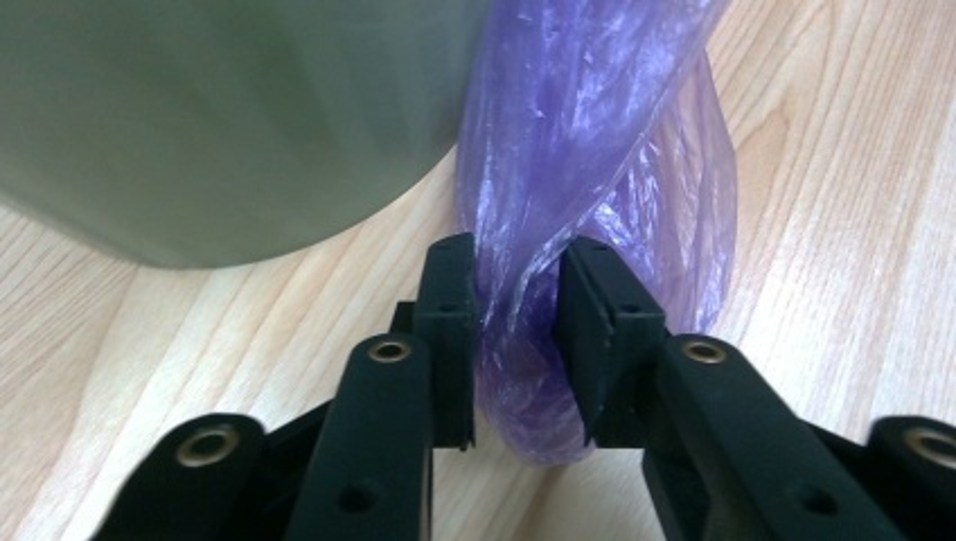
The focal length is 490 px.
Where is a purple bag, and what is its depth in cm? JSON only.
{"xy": [596, 152], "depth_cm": 10.7}
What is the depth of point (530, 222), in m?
0.103
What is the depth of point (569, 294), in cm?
9.2
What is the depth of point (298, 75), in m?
0.089
